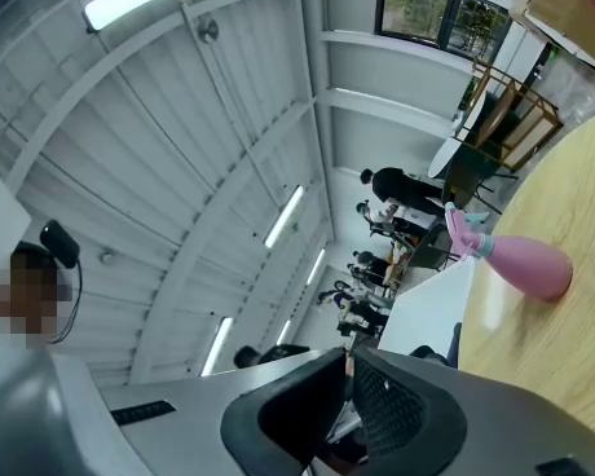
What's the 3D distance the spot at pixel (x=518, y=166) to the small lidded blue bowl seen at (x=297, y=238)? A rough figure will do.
Not found
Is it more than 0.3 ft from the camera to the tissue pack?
Not found
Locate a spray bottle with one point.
(x=521, y=261)
